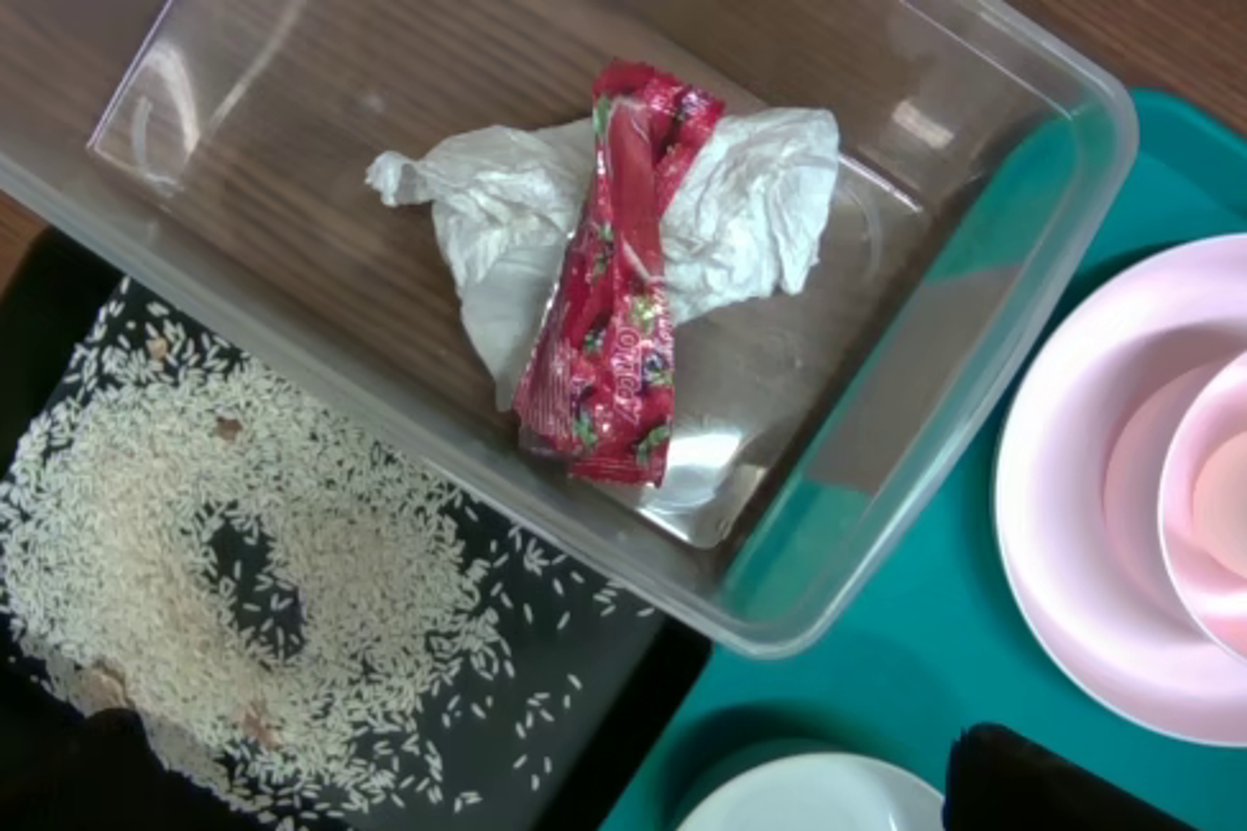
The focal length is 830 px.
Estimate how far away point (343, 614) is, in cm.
32.1
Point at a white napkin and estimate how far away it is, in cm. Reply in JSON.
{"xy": [504, 180], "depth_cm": 26.0}
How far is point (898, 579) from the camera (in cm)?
32.2
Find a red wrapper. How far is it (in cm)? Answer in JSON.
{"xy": [594, 400], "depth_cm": 26.9}
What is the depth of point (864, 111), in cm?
31.6
